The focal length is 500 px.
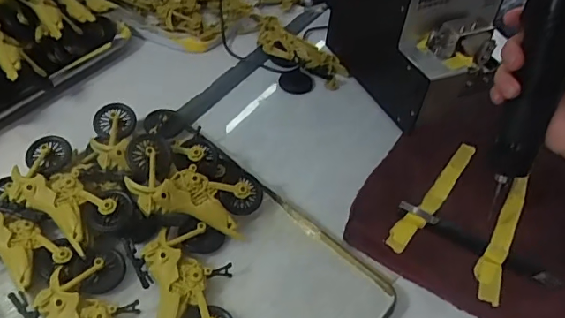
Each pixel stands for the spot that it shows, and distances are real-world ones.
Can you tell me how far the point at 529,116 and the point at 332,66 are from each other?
0.253 m

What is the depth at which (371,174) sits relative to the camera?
485 mm

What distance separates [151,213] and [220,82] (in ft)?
0.743

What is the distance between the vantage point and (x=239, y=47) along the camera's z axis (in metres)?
0.622

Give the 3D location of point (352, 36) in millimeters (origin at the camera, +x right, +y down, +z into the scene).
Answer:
(85, -148, 604)

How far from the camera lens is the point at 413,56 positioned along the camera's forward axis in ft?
1.640

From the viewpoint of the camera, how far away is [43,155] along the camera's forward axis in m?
0.421

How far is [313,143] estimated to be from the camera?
1.726 feet

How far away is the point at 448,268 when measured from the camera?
42.0cm

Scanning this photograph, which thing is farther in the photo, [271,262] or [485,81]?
[485,81]

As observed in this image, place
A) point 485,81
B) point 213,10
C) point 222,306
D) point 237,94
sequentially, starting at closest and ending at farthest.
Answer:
point 222,306 < point 485,81 < point 237,94 < point 213,10

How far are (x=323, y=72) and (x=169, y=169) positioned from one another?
24.7 centimetres

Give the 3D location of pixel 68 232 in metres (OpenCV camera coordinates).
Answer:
(-0.169, 0.058, 0.386)

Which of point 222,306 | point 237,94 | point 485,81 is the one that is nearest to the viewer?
point 222,306

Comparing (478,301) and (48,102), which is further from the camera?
(48,102)

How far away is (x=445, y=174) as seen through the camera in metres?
0.494

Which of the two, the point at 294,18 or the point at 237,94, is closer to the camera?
the point at 237,94

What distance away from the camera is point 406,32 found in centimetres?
49.5

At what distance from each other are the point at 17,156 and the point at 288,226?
0.279 m

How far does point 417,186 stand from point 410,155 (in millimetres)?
41

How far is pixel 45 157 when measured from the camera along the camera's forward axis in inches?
16.69

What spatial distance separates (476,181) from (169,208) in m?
0.292

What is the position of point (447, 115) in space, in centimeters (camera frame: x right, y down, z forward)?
(17.1, -4.6, 52.6)
